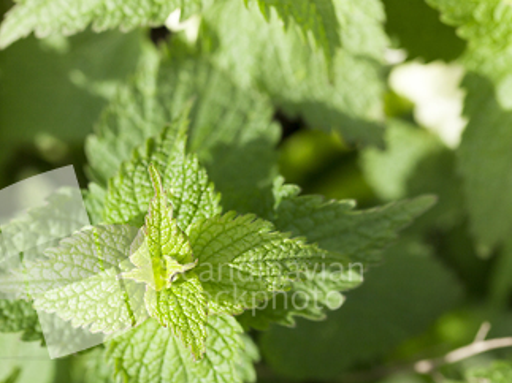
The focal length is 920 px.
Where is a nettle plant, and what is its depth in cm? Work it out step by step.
Pixel: (191, 293)
Edges: (81, 360), (428, 198)
Apparent size = sqrt((428 - 81)^2 + (360 - 198)^2) = 383 px
Physical size: about 9.0 cm
Distance from the camera = focal length * physical size / apparent size = 920 * 9.0 / 383 = 21.6 cm
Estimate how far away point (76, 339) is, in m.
0.23
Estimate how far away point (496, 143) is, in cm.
25.8
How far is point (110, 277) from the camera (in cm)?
21.6
